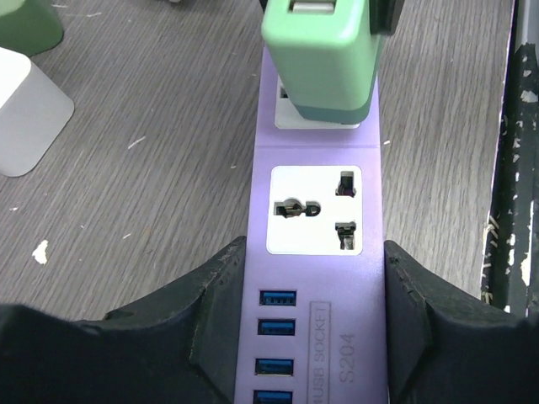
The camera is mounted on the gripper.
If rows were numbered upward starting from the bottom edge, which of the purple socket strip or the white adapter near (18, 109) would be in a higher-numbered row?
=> the white adapter
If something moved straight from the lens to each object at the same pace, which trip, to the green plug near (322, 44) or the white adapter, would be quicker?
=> the green plug
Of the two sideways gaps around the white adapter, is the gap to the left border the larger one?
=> no
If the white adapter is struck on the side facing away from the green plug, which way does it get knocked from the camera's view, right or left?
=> right
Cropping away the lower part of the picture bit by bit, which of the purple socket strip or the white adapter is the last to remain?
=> the white adapter
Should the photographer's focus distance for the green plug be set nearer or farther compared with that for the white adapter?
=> nearer
